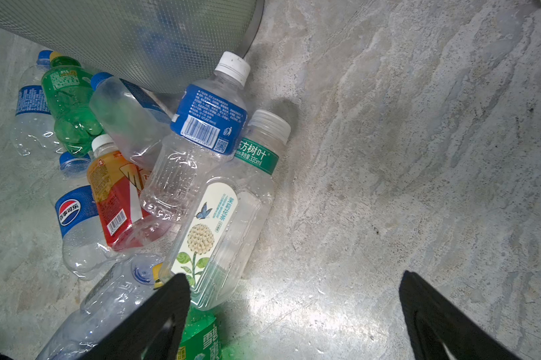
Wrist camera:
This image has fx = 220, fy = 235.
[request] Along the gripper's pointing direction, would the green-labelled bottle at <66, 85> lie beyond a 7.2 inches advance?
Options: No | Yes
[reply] Yes
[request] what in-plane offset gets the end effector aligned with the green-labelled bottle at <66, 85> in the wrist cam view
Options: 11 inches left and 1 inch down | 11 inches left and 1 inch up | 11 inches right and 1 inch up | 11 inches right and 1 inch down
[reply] 11 inches left and 1 inch up
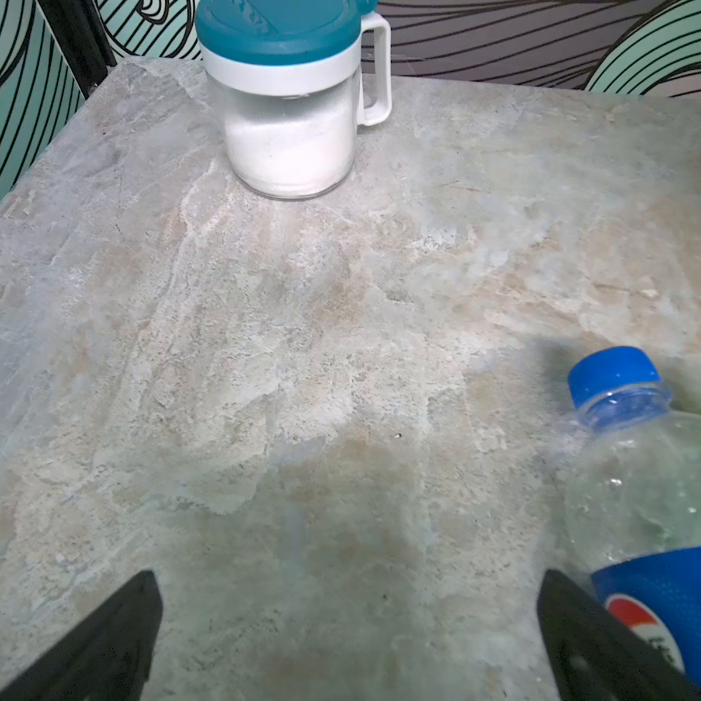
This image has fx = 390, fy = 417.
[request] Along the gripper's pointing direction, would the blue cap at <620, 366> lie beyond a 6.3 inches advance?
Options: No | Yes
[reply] No
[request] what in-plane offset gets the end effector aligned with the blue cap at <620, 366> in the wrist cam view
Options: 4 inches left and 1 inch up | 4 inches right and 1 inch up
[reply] 4 inches right and 1 inch up
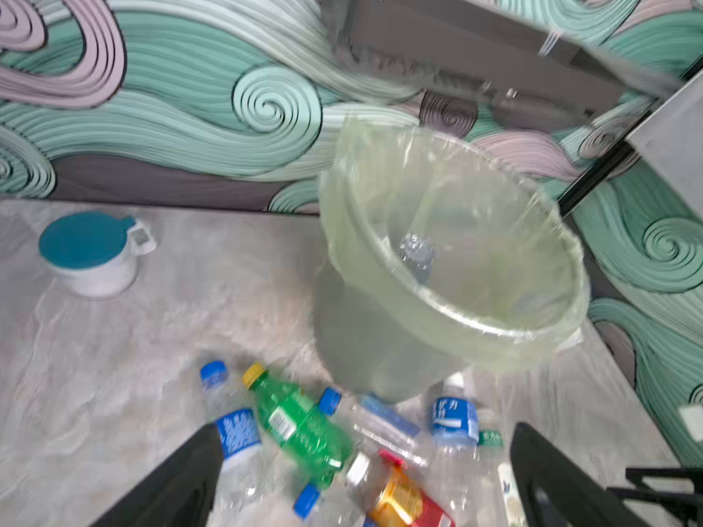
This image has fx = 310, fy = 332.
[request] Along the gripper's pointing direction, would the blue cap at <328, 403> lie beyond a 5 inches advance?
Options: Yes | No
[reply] Yes
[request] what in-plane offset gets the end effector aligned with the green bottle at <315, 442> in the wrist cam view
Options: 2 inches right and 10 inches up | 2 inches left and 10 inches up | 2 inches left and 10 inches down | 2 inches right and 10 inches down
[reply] 2 inches left and 10 inches down
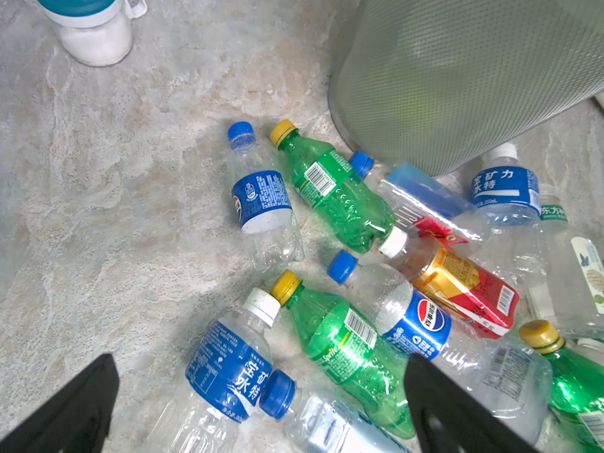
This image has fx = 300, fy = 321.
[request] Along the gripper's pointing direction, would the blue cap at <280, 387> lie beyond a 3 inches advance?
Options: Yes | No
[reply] Yes
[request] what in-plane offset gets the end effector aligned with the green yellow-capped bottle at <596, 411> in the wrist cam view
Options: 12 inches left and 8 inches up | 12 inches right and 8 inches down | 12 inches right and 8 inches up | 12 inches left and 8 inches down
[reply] 12 inches right and 8 inches down
